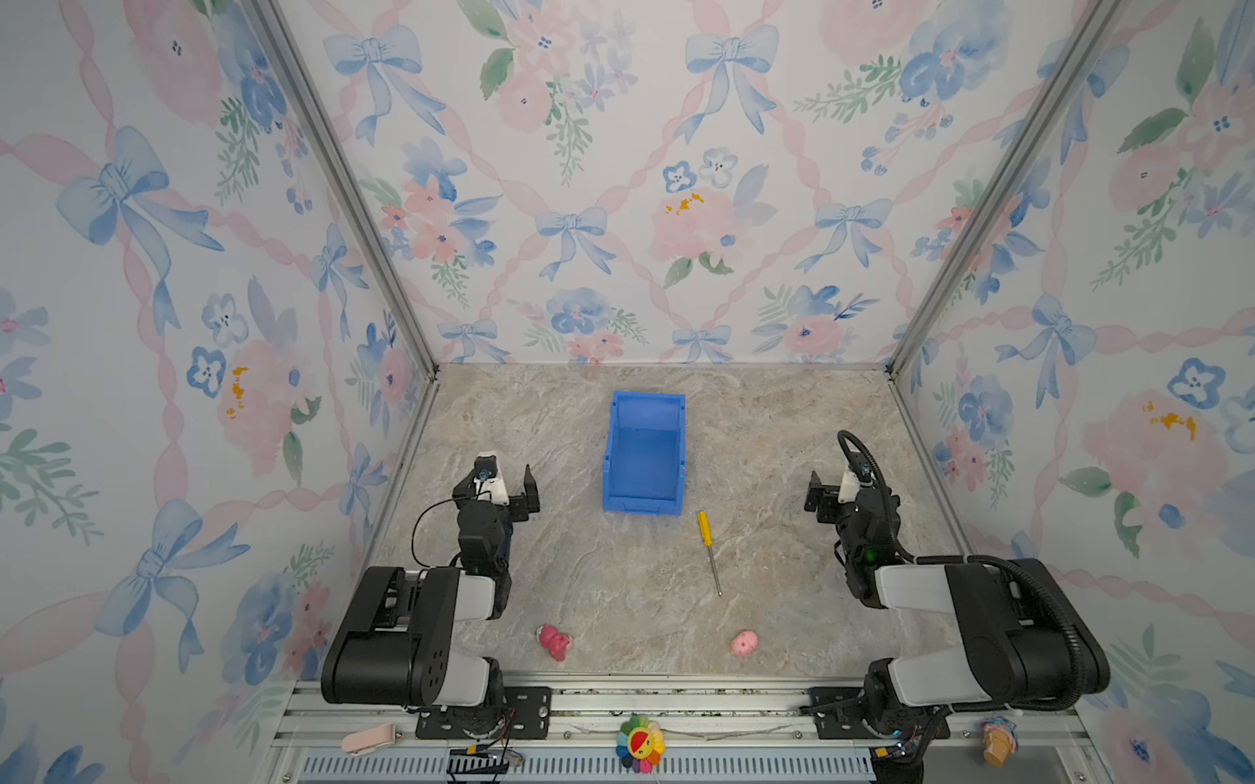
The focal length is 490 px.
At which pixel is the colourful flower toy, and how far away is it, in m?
(638, 730), 0.730 m
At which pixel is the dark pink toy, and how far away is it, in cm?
(558, 644), 79.0 cm
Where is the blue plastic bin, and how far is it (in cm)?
(646, 453), 107.2 cm
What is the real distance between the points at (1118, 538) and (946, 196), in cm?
64.1
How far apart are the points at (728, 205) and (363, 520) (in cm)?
95.5
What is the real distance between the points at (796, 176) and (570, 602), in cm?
87.8
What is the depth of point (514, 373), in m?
1.208
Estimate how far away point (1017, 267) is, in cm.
88.3
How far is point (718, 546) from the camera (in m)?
0.933
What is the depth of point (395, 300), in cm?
107.0
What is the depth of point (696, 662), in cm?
80.7
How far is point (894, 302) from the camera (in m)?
1.108
